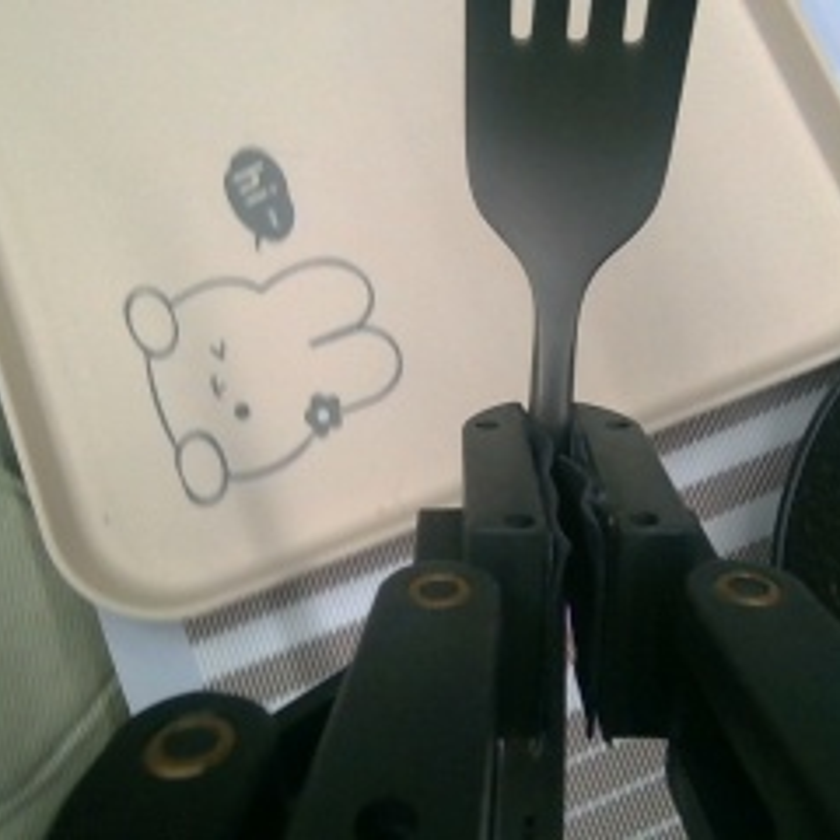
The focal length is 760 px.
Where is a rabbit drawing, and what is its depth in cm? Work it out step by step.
Position in the image: (253, 376)
Endpoints: (154, 403), (371, 325)
Size in the image = √((371 - 154)² + (403 - 325)²) = 231 px
Actual size ≈ 6.8 cm
Depth = focal length × actual size / size in the image = 760 × 6.8 / 231 = 22.4 cm
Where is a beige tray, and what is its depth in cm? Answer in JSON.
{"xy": [89, 106], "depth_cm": 23.8}
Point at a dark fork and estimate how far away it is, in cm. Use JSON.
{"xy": [575, 159], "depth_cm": 9.4}
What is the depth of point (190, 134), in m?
0.24
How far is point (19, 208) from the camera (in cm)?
23.1
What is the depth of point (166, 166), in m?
0.24
